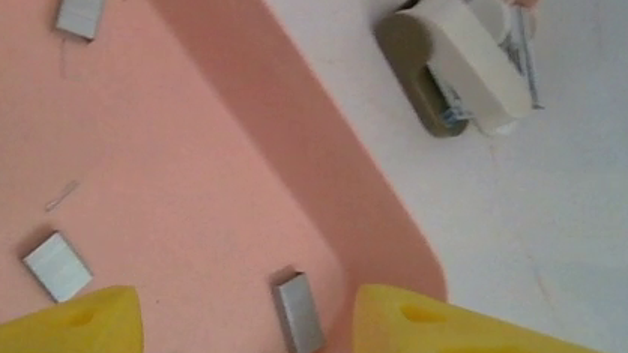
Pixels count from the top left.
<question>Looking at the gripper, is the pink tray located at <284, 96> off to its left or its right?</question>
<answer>right</answer>
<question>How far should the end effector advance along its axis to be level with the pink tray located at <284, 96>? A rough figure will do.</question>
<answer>10 centimeters</answer>
